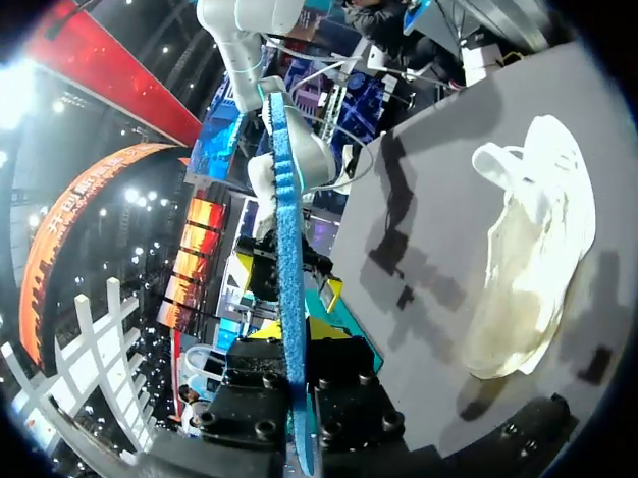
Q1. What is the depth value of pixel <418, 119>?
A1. ~49 centimetres

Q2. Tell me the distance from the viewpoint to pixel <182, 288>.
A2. ~568 centimetres

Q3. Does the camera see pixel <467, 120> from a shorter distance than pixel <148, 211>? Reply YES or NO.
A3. YES

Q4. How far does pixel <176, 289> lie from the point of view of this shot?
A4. ~563 centimetres

